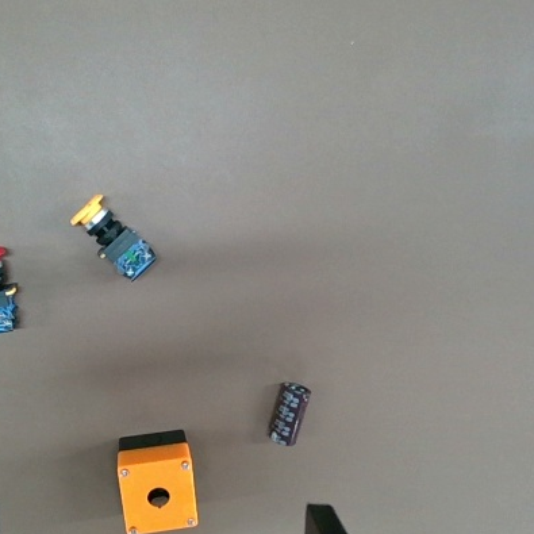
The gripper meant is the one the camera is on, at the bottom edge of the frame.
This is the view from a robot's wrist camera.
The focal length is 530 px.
the orange box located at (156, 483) left or right of hand: left
forward gap from fingertips along the tool axis to the orange box: 33.3cm
